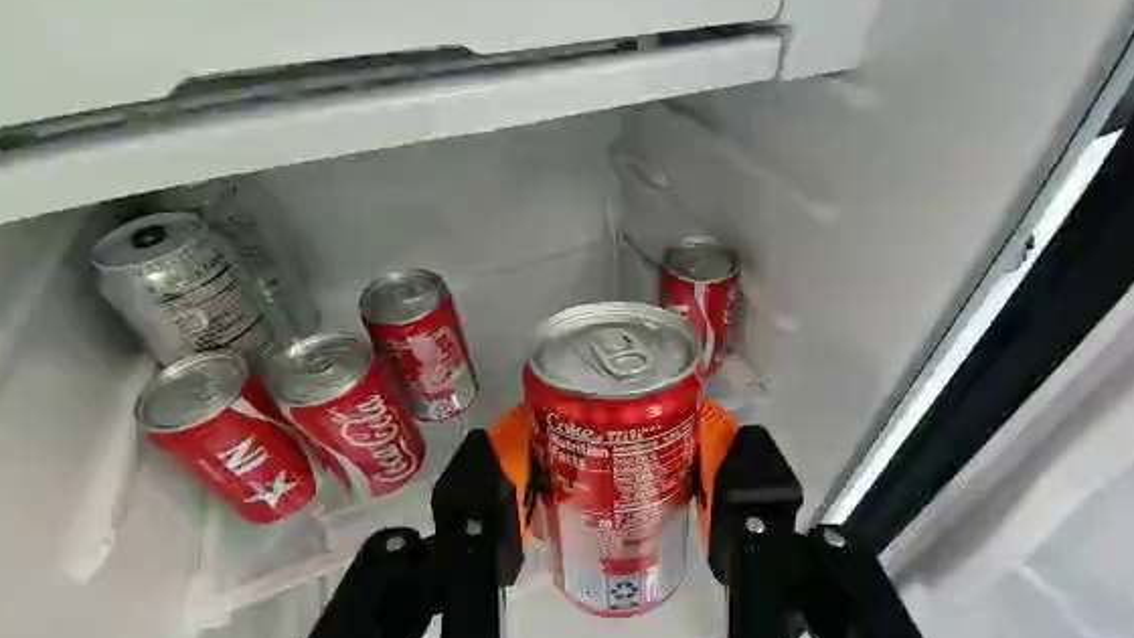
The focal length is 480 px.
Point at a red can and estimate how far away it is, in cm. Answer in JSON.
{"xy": [418, 343], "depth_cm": 29.6}
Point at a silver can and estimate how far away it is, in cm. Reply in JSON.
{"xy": [183, 284], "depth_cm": 25.5}
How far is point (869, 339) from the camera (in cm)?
26.8
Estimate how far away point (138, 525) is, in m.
0.243
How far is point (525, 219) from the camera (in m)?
0.506
